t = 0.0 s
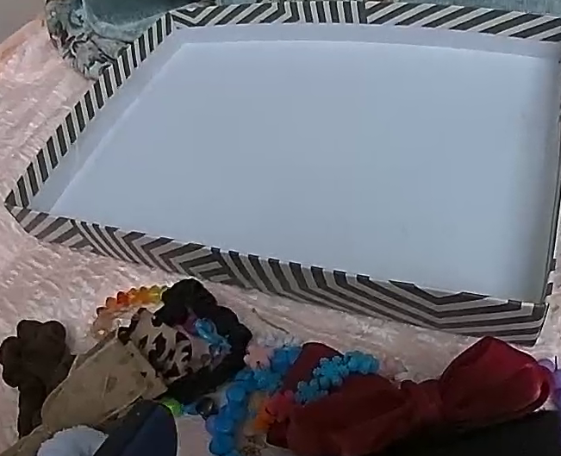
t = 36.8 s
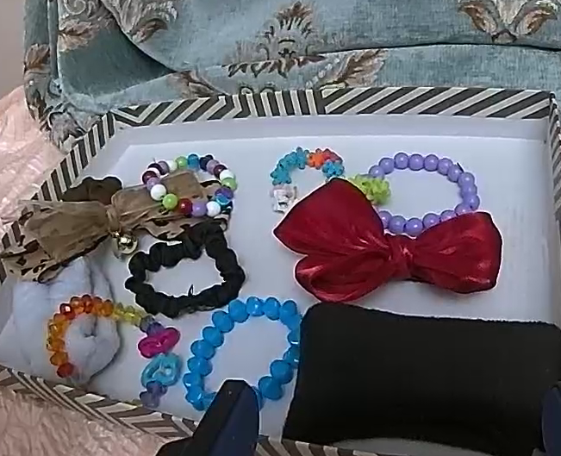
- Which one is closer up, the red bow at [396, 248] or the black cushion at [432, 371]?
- the black cushion
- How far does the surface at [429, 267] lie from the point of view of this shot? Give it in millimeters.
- 232 mm
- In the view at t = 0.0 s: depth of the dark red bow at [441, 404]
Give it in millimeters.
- 165 mm
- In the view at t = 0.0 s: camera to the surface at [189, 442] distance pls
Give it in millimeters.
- 221 mm
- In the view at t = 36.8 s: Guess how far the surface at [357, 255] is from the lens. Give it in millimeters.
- 240 mm
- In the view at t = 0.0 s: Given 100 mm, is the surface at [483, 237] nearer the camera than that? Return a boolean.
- false
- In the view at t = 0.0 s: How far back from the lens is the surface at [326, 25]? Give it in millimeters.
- 387 mm
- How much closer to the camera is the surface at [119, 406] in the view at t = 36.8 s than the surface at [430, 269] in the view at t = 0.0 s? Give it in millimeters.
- 42 mm
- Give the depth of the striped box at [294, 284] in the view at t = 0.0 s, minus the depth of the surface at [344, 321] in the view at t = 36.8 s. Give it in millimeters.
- 39 mm
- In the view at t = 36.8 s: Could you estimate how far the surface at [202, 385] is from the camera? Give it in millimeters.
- 240 mm
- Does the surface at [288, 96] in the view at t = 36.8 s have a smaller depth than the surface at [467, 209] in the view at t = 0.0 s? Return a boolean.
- false
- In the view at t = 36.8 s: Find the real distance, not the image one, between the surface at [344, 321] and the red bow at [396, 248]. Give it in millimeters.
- 56 mm
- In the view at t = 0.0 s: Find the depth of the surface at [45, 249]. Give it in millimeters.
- 335 mm
